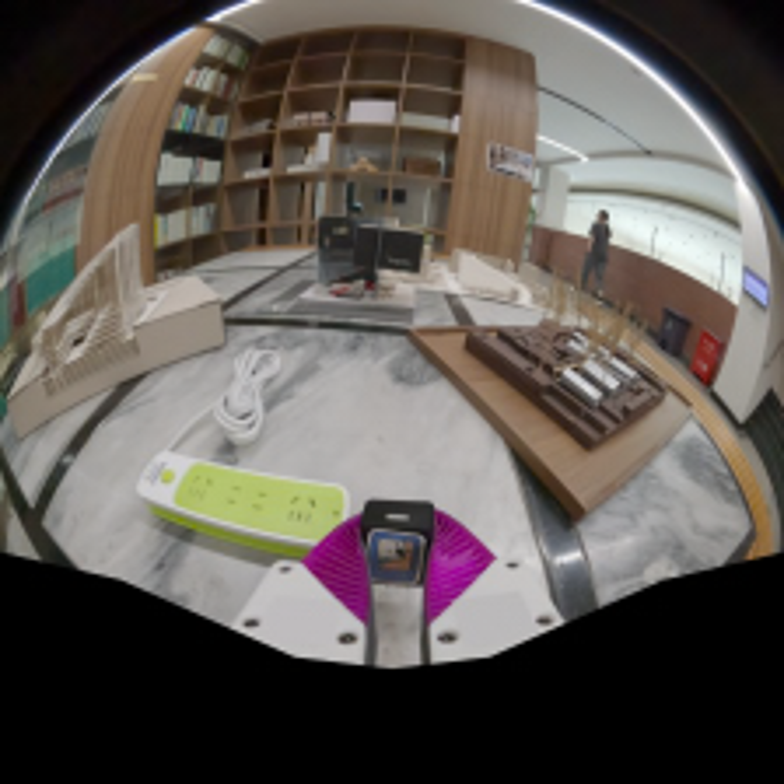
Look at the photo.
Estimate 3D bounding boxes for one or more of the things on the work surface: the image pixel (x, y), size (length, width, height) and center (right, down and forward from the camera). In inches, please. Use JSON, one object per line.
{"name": "green white power strip", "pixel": [281, 516], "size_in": [7.7, 2.4, 1.2], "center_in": [-5.3, 3.8, 8.5]}

